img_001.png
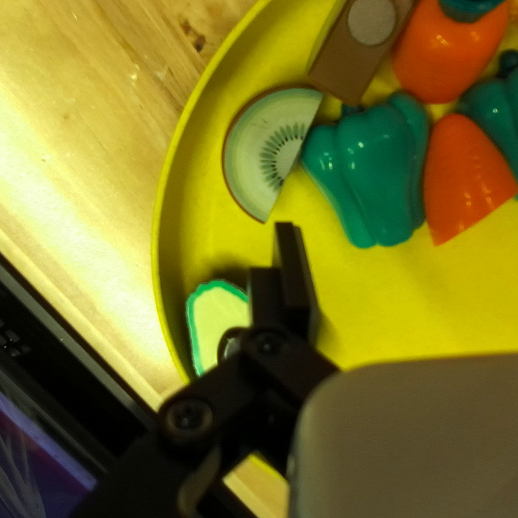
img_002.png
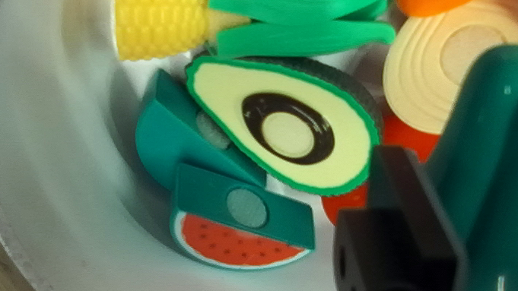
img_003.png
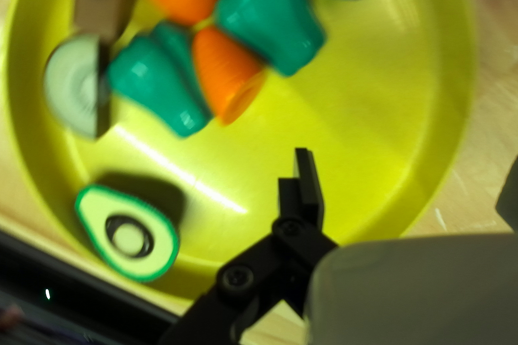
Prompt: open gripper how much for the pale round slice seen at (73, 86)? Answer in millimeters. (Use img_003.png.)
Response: Just about 26 millimeters.

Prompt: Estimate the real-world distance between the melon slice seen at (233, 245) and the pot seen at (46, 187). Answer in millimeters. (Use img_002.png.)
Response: Straight line: 71 millimeters.

